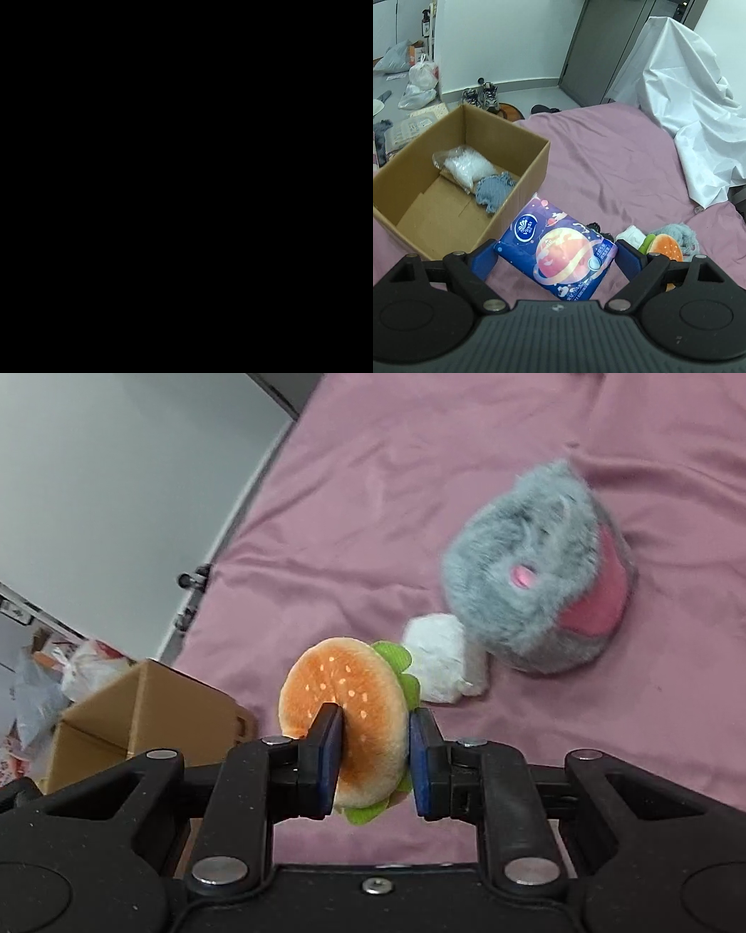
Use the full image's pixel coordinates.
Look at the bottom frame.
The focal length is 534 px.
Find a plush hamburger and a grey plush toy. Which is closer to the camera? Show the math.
Plush hamburger: pixel (345, 701), depth ≈ 14.0 cm
Grey plush toy: pixel (535, 598), depth ≈ 19.0 cm
Depths: 14.0 < 19.0
Closer: plush hamburger
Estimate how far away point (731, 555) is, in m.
0.197
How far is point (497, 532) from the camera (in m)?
0.223
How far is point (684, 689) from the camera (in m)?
0.183
